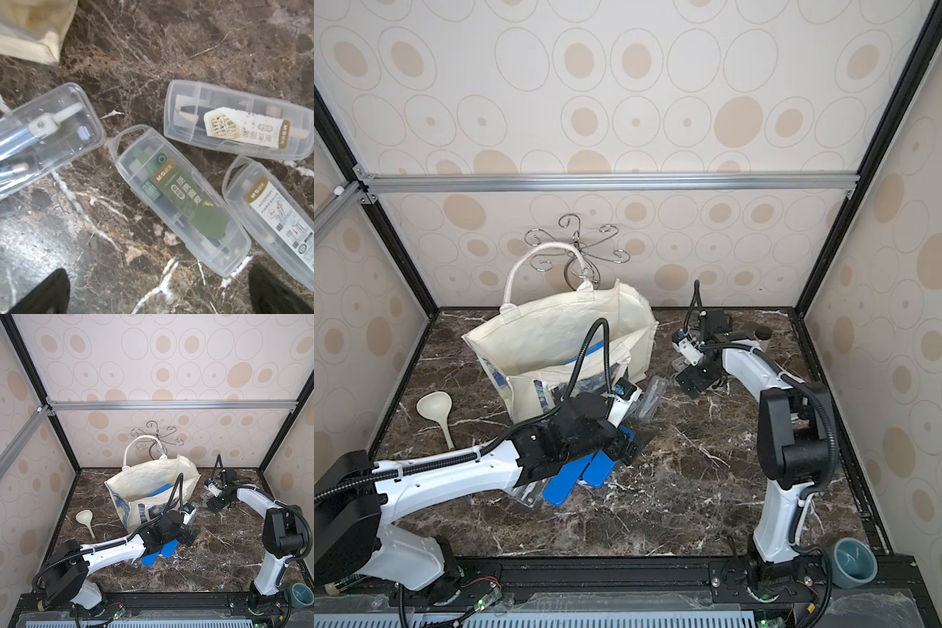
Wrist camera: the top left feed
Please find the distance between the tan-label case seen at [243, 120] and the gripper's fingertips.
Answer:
118 mm
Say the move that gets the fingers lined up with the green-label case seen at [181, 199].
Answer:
Right by 17 mm, then up by 4 mm
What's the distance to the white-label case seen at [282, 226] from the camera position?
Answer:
158 mm
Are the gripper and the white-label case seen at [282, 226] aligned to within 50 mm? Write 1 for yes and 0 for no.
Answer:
0
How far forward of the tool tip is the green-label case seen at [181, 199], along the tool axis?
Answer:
57 mm
